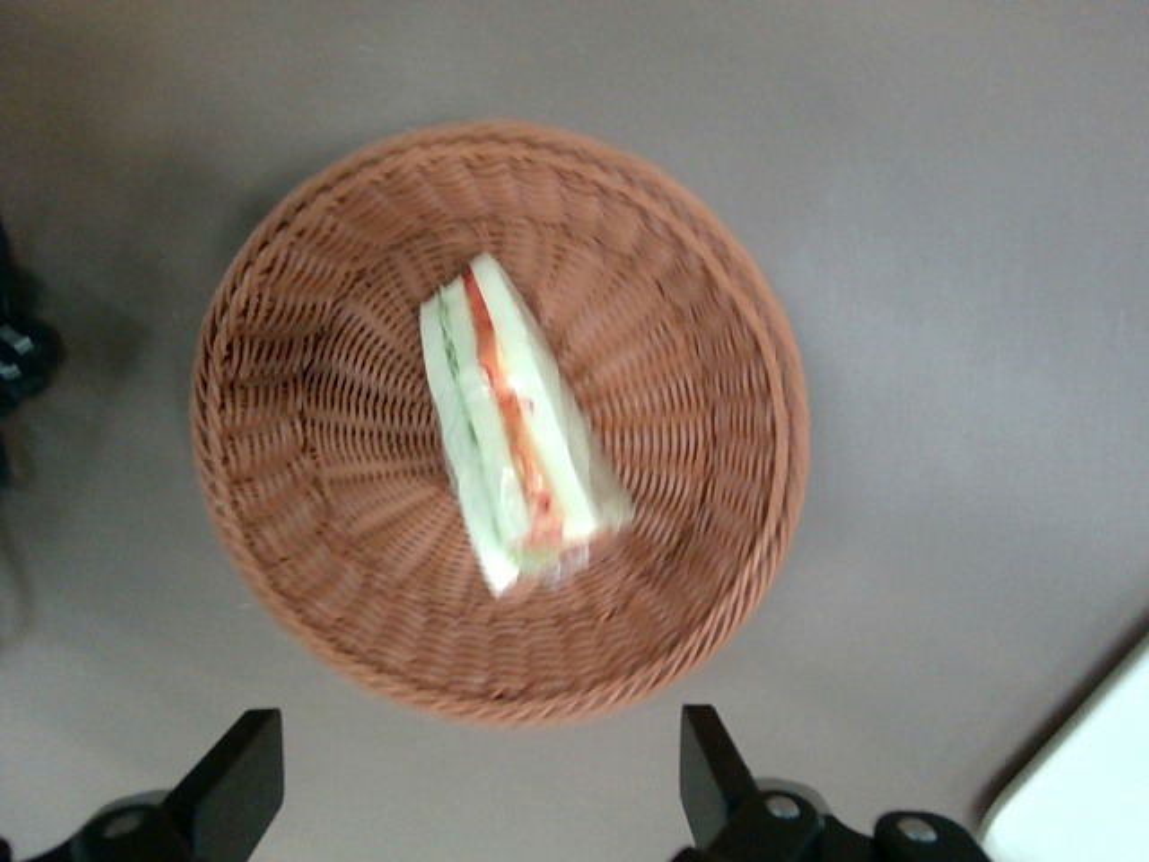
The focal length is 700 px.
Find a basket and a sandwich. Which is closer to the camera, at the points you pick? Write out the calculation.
Basket: pixel (324, 537), depth ≈ 38.3 cm
Sandwich: pixel (512, 431), depth ≈ 27.8 cm
Compare the depths: 27.8 < 38.3
Closer: sandwich
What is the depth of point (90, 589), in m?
0.425
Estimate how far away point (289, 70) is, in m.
0.342
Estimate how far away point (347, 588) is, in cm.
38.3
